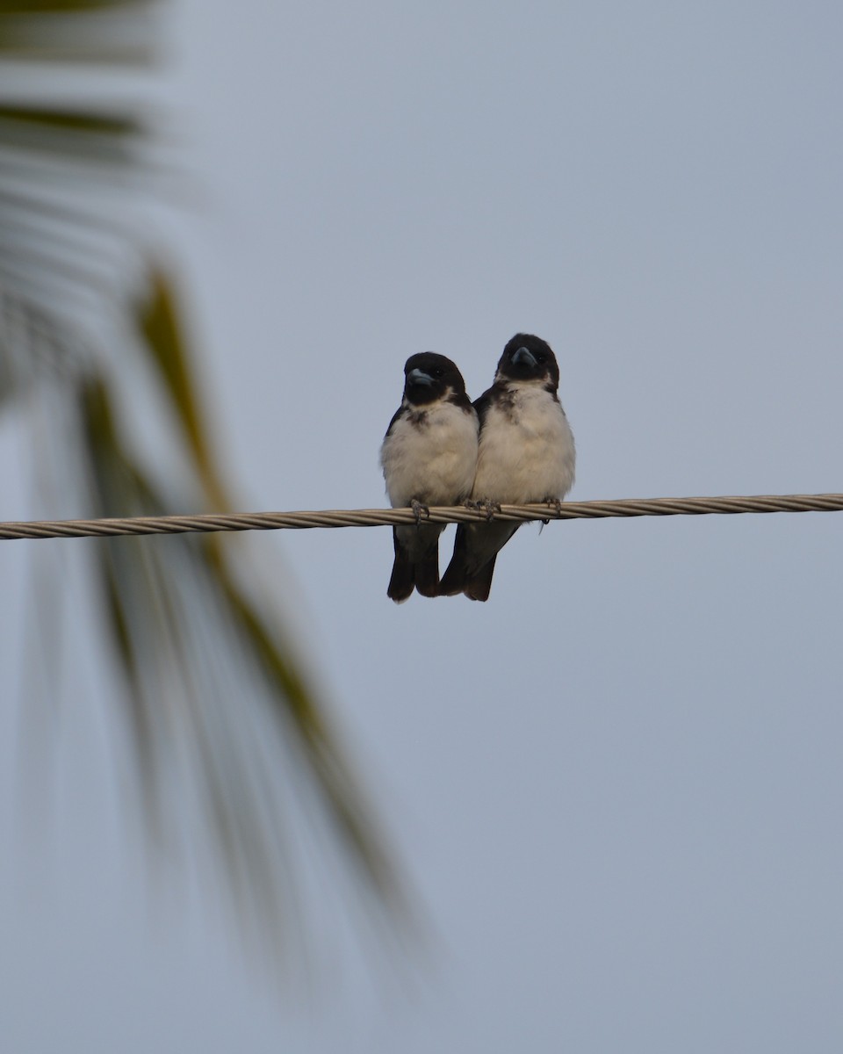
### What is the true 3D distance from the point at 434,491 to the perched bird @ 513,458? A rough figure will do.
57 mm.

### Of the two, the point at 36,150 and the perched bird @ 513,458, which one is farther back?
The perched bird @ 513,458.

### Of the two, the point at 434,491 and the point at 30,169, which one is farther back?
The point at 434,491.

### Roughly how far is the point at 30,169 from the point at 255,673 in the actual scene? A rough figure will do.
158 mm.

### How much distance separates the camera from the point at 255,673? A rough figure will do.
559 mm.

